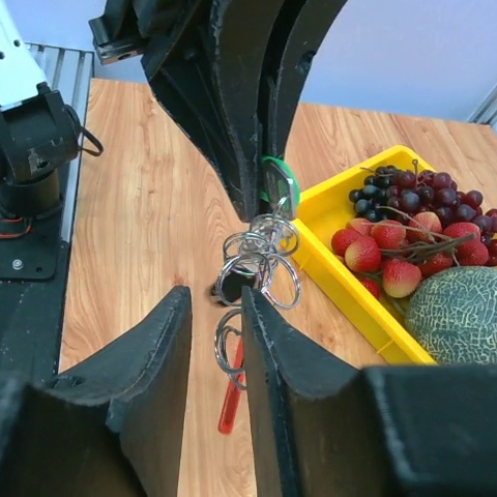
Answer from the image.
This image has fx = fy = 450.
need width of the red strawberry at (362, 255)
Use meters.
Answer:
0.036
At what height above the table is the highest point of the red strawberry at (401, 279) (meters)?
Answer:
0.079
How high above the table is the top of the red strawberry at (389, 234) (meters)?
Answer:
0.080
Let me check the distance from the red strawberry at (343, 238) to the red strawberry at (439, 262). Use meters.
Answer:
0.104
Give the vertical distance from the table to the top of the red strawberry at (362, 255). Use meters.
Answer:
0.070
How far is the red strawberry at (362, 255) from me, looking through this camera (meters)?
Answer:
0.477
